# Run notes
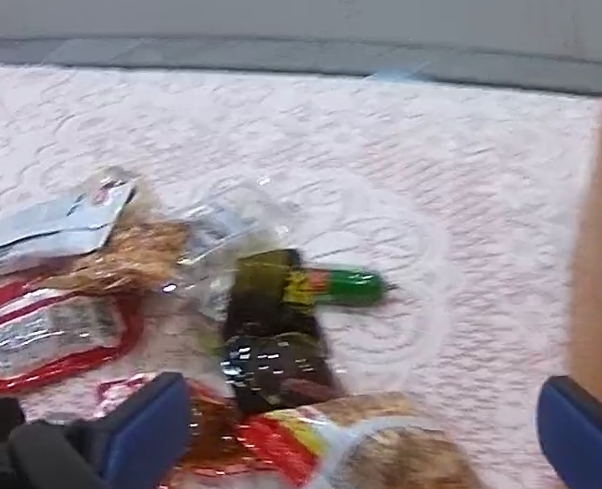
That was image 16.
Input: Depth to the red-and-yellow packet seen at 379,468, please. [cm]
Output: 26.2 cm
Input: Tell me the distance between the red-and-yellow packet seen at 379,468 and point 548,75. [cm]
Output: 157.8 cm
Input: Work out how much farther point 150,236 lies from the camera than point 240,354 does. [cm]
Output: 9.3 cm
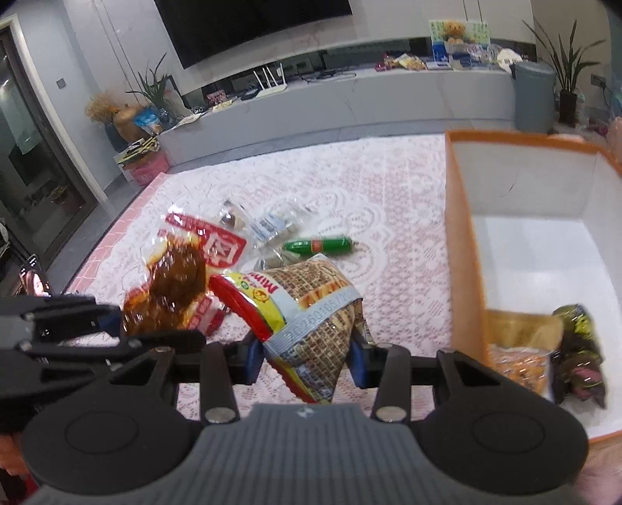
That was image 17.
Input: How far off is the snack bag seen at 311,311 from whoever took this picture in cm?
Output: 11.5 cm
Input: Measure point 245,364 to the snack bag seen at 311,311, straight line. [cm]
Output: 3.4 cm
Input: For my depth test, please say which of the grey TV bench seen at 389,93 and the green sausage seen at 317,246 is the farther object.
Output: The grey TV bench
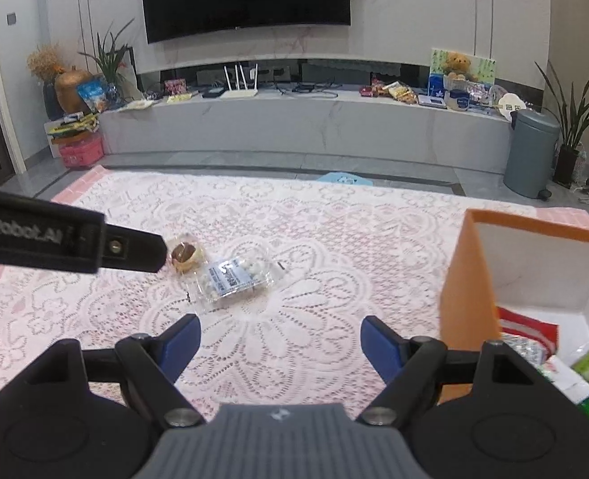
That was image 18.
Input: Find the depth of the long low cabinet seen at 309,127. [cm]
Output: 165.0 cm
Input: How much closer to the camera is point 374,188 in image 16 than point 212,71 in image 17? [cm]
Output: 115.3 cm
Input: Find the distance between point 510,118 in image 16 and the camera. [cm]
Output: 59.6 cm
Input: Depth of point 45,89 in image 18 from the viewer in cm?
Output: 181.8 cm
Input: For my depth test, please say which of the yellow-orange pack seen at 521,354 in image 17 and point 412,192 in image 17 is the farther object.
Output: Point 412,192 in image 17
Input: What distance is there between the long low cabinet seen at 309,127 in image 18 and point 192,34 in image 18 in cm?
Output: 88.7 cm
